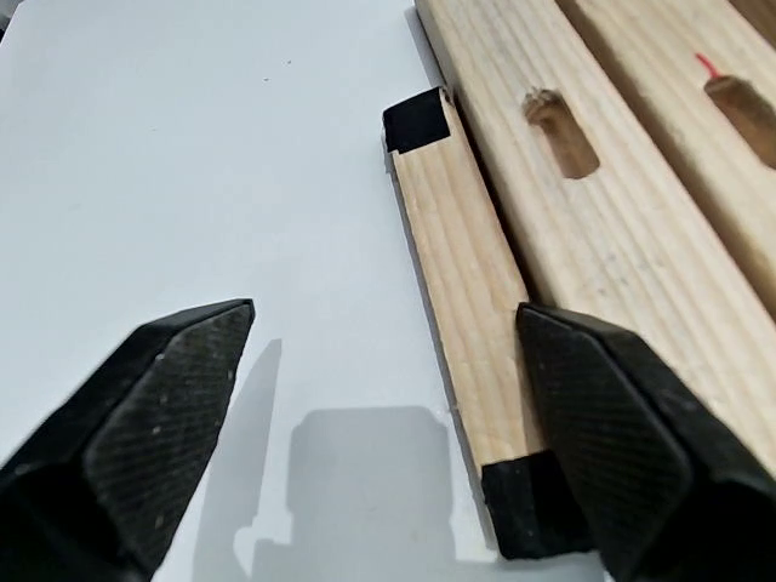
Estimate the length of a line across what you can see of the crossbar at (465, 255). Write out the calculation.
Real size ≈ 13.9 cm
Edges: (423, 92), (543, 557)
Size in pixels = sqrt((543 - 423)^2 + (557 - 92)^2) = 480 px
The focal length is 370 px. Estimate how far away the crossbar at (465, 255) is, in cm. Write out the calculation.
Depth = focal length * real size / size in pixels = 370 * 13.9 / 480 = 10.7 cm
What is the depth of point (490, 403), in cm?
9.2
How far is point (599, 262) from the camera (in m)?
0.092
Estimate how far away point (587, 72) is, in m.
0.111
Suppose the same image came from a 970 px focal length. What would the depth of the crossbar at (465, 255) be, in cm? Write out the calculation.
Depth = focal length * real size / size in pixels = 970 * 13.9 / 480 = 28.1 cm
